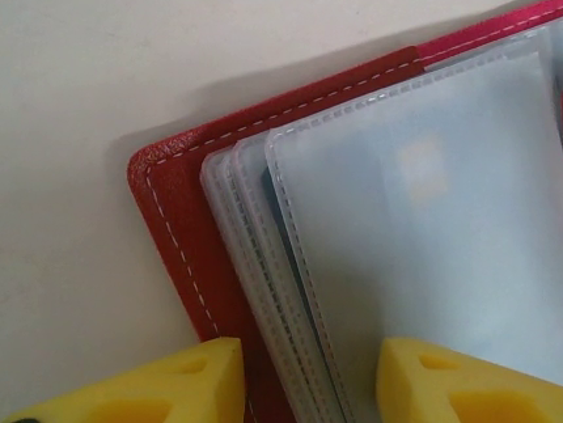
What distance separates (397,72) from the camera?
0.094 meters

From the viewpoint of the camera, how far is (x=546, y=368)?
0.102 m

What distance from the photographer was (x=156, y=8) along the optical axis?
0.087 m

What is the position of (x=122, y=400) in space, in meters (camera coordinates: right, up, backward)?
(-0.022, -0.026, -0.073)

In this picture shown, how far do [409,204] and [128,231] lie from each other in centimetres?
5.0

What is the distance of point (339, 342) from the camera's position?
0.092m

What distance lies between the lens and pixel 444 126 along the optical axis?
0.087m

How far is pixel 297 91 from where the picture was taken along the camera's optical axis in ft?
0.306

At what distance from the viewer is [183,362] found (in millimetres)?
83

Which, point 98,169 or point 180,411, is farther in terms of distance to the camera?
point 98,169

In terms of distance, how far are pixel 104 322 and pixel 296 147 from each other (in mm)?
48

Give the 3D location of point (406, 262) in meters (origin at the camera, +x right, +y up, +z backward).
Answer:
(0.022, -0.009, -0.091)

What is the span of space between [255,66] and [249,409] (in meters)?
0.063

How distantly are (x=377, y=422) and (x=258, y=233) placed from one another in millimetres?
44

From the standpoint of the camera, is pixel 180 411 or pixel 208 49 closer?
pixel 180 411

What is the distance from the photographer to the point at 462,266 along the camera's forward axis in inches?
3.69

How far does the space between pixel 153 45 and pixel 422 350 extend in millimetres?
68

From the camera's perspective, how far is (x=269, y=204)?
84 mm

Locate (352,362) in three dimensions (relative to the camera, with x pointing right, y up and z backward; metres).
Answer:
(0.013, -0.027, -0.094)

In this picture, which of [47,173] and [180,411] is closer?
[180,411]

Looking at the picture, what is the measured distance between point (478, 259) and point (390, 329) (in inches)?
0.81
